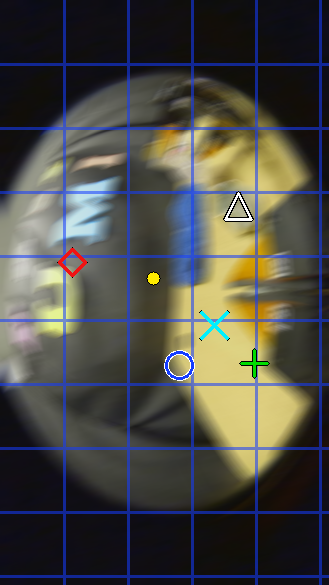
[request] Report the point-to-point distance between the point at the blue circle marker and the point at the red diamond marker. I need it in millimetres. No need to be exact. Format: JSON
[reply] {"result_mm": 694}
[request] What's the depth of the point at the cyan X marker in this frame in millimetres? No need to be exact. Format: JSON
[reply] {"result_mm": 321}
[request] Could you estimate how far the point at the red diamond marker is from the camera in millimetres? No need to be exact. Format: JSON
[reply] {"result_mm": 520}
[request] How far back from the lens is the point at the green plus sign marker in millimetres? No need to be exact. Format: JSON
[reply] {"result_mm": 177}
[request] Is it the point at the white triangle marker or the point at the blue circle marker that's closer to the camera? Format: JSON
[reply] {"result": "point at the white triangle marker"}
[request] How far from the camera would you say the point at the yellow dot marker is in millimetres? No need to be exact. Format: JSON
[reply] {"result_mm": 611}
